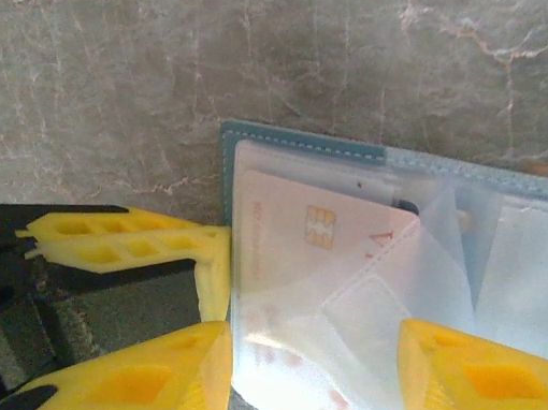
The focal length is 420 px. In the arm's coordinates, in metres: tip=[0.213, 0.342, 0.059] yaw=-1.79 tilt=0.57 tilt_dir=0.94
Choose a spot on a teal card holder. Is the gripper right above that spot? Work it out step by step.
Teal card holder: at (287, 138)
Where the gripper would land: (365, 287)
Error right in the image ≈ -0.032 m
Error up in the image ≈ 0.038 m
Image right, in the arm's axes = (cos(yaw), sin(yaw)) = (cos(-1.79), sin(-1.79)) = (-0.217, -0.976)
Image up, in the arm's axes = (-sin(yaw), cos(yaw)) = (0.976, -0.217)
Move = error right × image right + error up × image up = -0.032 × (-0.217, -0.976) + 0.038 × (0.976, -0.217) = (0.044, 0.023) m
Goal = tip + move = (0.213, 0.342) + (0.044, 0.023) = (0.257, 0.365) m
Distance to move = √(0.044² + 0.023²) = 0.050 m
Lined up (within 0.02 m)? 0.050 ≥ 0.02, so no
